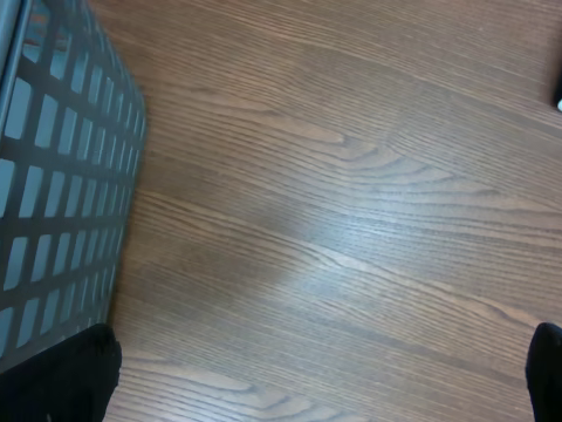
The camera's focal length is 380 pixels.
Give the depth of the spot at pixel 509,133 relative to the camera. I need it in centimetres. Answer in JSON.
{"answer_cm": 41.4}
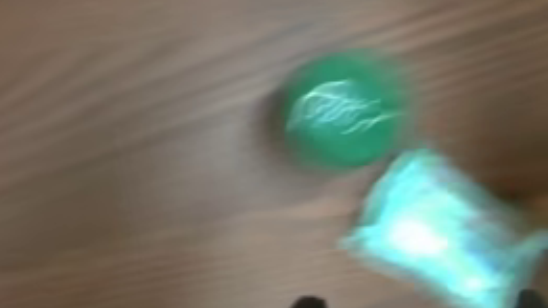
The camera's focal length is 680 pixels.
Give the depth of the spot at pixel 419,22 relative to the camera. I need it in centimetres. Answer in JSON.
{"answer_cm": 46.2}
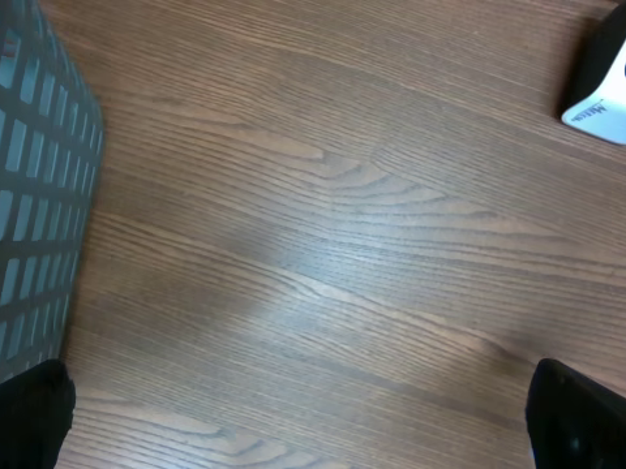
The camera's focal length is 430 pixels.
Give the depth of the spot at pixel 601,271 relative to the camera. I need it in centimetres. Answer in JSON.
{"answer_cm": 45.9}
